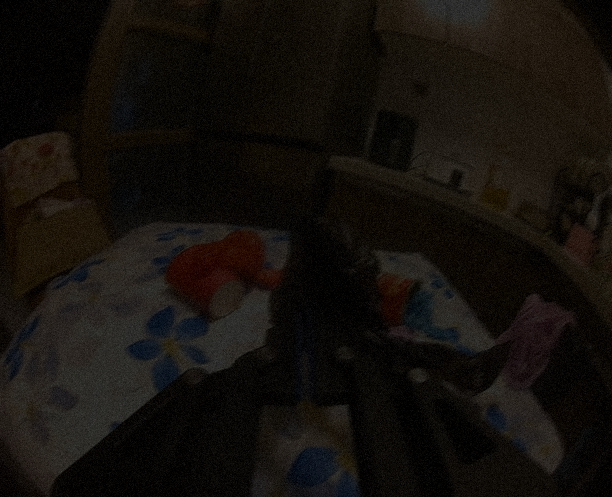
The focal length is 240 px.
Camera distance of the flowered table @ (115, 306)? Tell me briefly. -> 21.3 cm from the camera.
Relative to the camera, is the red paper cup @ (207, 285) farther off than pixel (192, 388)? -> yes
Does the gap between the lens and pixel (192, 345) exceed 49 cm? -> no
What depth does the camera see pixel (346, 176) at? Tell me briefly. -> Around 91.9 cm.
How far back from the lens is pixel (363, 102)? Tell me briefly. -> 105.2 cm or so.
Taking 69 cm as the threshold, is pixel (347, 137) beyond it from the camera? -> yes
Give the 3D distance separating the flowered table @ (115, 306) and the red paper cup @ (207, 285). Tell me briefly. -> Roughly 13.0 cm in a straight line.
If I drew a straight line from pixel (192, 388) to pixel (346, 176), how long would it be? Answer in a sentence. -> It comes to 94.9 cm.
